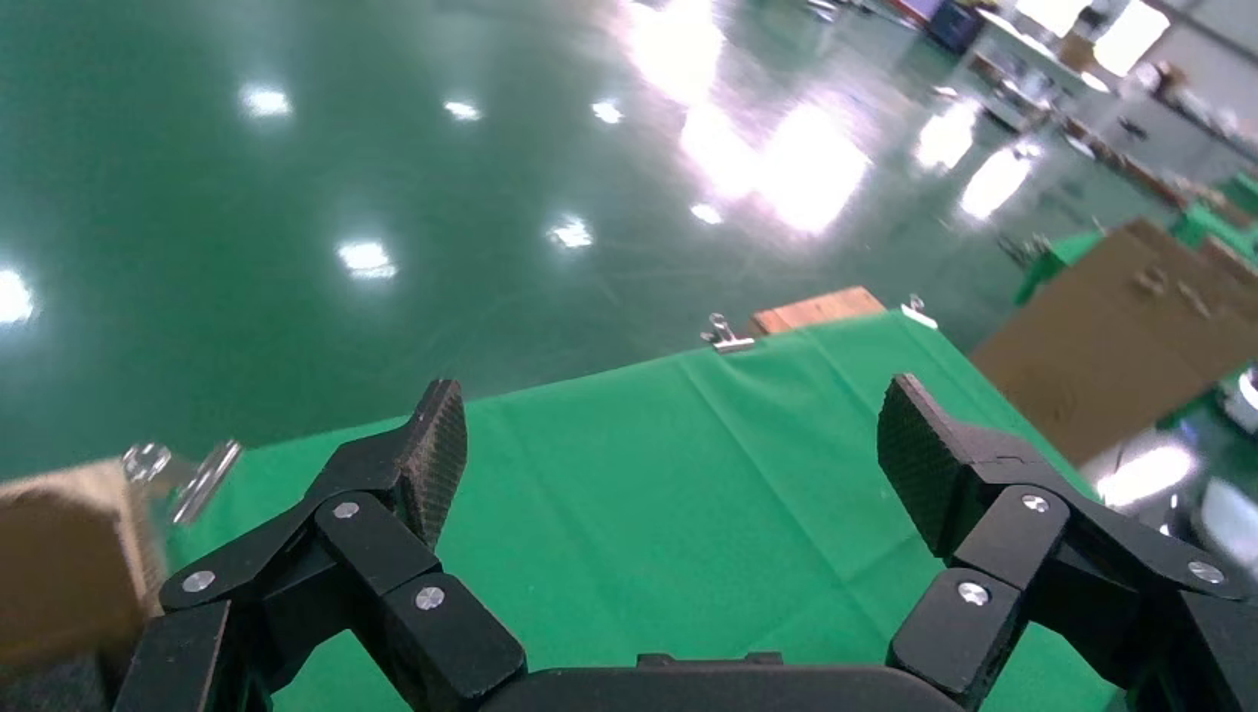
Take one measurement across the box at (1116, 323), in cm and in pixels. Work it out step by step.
Actual span: about 44.5 cm
Edge pixels: (1072, 268), (1182, 404)
Span in pixels = sqrt((1182 - 1072)^2 + (404 - 268)^2) = 175 px
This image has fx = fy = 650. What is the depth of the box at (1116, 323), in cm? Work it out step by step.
Depth = focal length * actual span / span in pixels = 650 * 44.5 / 175 = 165.3 cm
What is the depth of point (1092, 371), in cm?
181.2
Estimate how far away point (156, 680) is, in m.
0.077
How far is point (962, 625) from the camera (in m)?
0.080
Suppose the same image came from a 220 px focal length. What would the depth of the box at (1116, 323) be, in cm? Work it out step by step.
Depth = focal length * actual span / span in pixels = 220 * 44.5 / 175 = 55.9 cm
